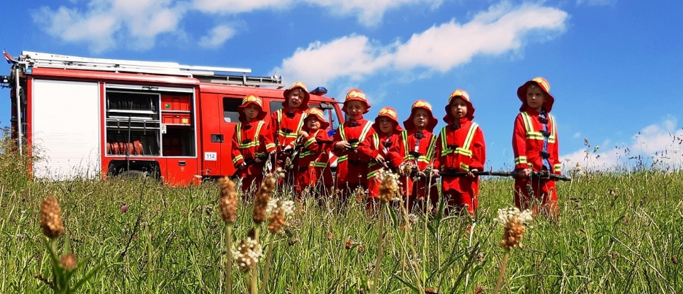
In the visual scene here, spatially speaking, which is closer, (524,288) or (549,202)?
(524,288)

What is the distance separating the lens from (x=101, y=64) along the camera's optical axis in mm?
12741

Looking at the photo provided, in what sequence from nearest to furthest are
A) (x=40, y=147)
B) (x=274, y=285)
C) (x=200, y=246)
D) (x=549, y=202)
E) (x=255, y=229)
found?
1. (x=255, y=229)
2. (x=274, y=285)
3. (x=200, y=246)
4. (x=549, y=202)
5. (x=40, y=147)

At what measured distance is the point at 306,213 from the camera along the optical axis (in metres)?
2.88

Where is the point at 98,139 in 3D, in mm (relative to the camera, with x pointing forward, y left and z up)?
(12246, 5154, 154)

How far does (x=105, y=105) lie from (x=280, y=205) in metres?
12.7

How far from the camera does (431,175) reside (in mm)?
1747

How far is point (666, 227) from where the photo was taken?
3.30 metres

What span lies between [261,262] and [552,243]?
1.65 metres

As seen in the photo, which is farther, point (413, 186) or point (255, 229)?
point (413, 186)

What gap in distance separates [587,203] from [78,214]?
11.7 feet

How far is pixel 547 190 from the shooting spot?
535cm

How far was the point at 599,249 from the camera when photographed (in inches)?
123

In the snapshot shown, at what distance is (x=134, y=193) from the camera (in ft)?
19.1

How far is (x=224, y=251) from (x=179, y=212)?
195 centimetres

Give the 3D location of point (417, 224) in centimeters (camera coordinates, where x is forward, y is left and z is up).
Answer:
(213, -28, -28)

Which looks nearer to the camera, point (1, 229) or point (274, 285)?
point (274, 285)

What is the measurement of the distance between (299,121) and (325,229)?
502cm

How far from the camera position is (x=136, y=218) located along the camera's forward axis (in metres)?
3.82

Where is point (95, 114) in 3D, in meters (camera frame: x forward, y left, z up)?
(12.26, 5.22, 0.68)

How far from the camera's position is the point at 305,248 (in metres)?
2.68

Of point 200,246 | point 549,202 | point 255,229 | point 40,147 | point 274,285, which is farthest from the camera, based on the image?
point 40,147

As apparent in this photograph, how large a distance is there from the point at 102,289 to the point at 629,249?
6.33ft
